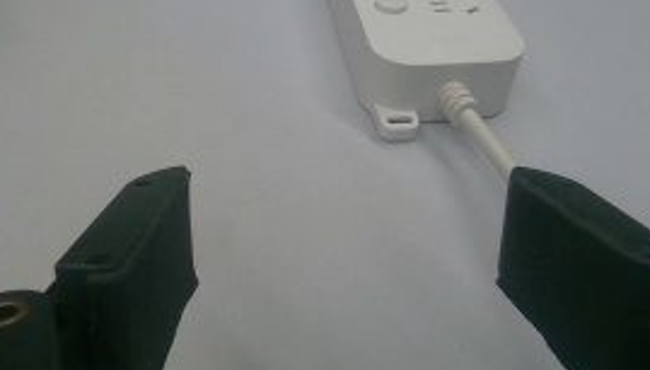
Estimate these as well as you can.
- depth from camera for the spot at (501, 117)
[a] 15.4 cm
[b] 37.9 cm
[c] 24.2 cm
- [c] 24.2 cm
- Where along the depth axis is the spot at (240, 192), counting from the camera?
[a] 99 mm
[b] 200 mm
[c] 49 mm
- [b] 200 mm
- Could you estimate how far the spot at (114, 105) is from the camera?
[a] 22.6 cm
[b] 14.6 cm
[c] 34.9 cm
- [a] 22.6 cm
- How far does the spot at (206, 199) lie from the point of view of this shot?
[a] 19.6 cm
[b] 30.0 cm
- [a] 19.6 cm
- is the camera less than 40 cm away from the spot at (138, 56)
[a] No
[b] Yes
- [b] Yes
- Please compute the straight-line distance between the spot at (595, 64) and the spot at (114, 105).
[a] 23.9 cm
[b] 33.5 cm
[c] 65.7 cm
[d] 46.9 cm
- [a] 23.9 cm
